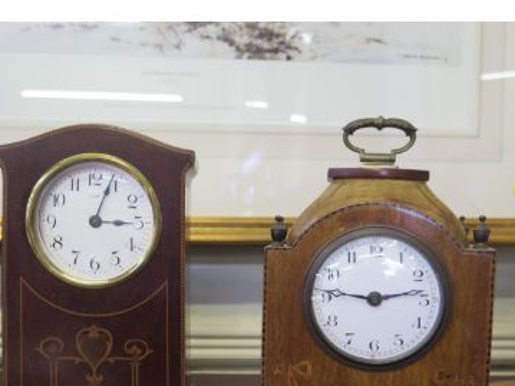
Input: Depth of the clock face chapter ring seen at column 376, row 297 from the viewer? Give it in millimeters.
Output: 624 mm.
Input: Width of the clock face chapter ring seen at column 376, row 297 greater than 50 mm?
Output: Yes.
